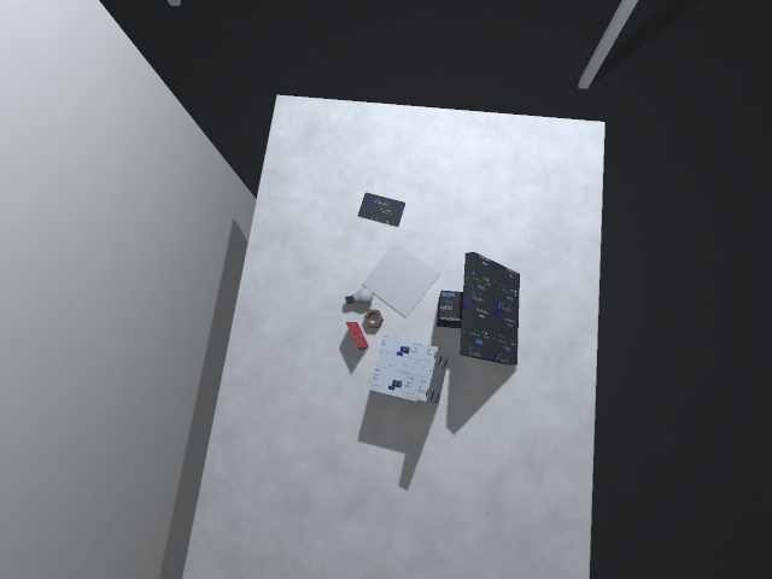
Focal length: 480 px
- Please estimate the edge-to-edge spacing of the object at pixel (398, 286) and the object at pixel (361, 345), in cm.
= 6.3
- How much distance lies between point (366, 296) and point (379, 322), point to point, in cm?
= 5.6
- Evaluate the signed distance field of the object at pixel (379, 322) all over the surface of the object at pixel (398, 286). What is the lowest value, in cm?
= 2.1
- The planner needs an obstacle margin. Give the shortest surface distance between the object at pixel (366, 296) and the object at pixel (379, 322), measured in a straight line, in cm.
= 1.0
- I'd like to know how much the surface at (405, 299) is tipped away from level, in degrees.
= 0
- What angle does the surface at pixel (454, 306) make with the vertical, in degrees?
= 90
